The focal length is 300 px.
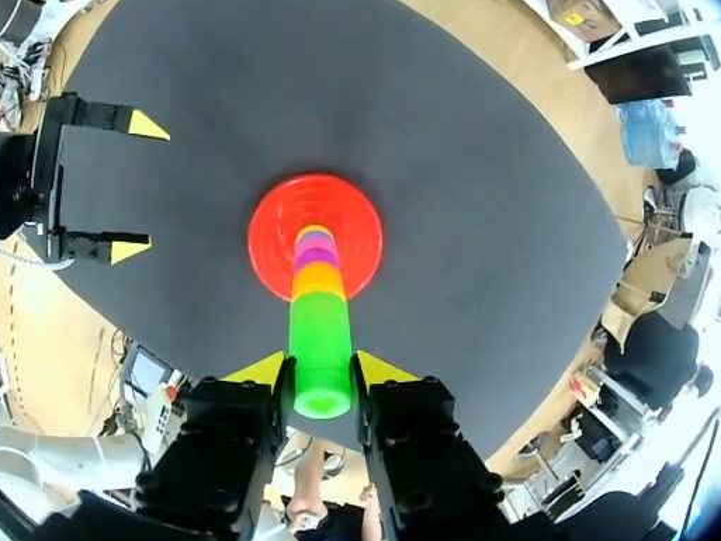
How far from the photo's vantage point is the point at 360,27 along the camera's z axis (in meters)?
0.304

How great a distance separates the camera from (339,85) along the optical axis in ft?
1.075

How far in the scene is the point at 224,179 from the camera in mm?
341

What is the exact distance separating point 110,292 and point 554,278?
767 millimetres

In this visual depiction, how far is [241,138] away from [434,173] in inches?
10.26

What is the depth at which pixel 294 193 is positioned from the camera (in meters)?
0.338

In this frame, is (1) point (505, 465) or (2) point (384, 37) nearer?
(2) point (384, 37)

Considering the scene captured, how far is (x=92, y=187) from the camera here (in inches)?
11.90

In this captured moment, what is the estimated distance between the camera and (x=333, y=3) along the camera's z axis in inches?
11.28

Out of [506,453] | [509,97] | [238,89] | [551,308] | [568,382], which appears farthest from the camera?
[506,453]

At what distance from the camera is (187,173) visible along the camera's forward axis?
12.96 inches

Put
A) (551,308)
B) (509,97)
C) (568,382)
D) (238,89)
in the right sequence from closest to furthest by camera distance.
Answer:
(238,89), (509,97), (551,308), (568,382)

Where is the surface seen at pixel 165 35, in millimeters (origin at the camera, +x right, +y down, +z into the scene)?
(-276, -339, 257)

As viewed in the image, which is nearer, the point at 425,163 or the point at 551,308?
the point at 425,163

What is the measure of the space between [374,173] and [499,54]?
1.242m

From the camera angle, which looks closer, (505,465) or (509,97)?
(509,97)

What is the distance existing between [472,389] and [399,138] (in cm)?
45.6

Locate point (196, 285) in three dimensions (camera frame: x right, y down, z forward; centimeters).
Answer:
(-23.0, 2.5, 37.4)

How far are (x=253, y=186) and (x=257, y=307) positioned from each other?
166 millimetres

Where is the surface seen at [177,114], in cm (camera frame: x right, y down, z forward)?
(-24.2, -20.7, 30.2)

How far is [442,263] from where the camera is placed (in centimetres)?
41.9

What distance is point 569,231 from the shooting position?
0.444m
